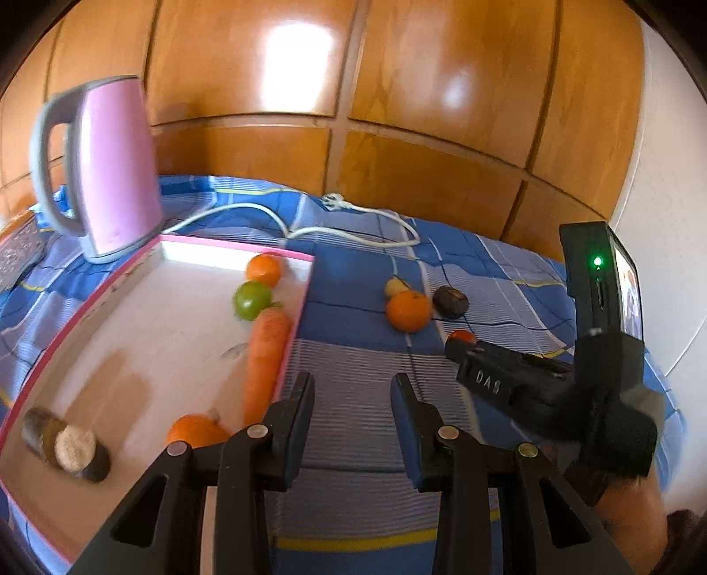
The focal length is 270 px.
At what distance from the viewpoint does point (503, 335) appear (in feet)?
0.882

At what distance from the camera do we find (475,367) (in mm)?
127

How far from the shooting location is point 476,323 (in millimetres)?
277

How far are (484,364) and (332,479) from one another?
10.4 centimetres

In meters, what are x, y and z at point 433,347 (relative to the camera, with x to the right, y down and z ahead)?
(0.075, 0.036, 0.239)

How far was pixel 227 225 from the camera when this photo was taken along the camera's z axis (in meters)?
0.329

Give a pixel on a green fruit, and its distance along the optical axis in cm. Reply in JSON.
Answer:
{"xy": [252, 300], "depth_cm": 20.1}

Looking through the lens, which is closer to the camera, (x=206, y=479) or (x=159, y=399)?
(x=206, y=479)

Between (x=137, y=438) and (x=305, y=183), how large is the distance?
0.445 m

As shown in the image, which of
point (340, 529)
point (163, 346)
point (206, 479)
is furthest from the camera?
point (163, 346)

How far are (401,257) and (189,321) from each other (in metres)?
0.256

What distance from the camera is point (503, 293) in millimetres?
340

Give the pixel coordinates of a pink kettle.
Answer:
(111,168)

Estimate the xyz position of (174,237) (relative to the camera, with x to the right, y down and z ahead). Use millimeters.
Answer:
(-196, -78, 249)

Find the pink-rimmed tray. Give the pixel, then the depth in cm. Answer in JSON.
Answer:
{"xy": [199, 317], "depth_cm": 20.6}

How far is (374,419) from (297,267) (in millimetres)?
166

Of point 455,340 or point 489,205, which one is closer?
point 455,340

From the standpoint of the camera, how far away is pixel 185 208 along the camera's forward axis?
0.378m

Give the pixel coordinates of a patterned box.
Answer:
[18, 248]

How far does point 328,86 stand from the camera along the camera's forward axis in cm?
32.8

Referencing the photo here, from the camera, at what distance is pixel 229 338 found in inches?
7.74

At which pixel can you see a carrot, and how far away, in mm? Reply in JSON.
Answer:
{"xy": [265, 354], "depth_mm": 161}
